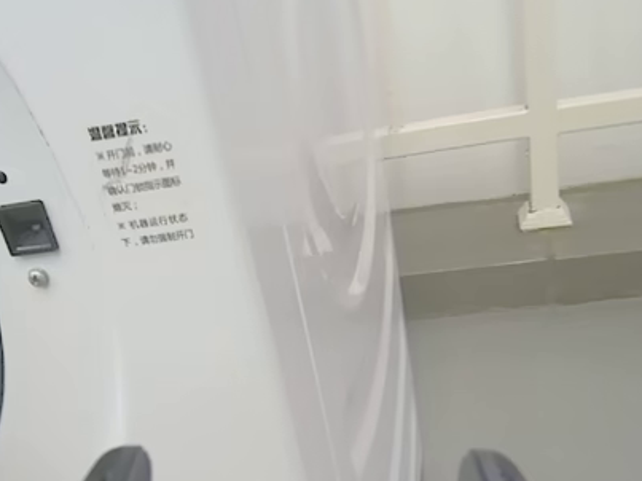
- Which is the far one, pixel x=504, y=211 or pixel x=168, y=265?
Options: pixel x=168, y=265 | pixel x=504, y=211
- pixel x=504, y=211
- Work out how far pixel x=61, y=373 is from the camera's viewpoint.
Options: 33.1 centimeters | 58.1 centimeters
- 33.1 centimeters
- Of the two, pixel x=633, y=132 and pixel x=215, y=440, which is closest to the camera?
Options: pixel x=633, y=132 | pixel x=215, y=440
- pixel x=215, y=440
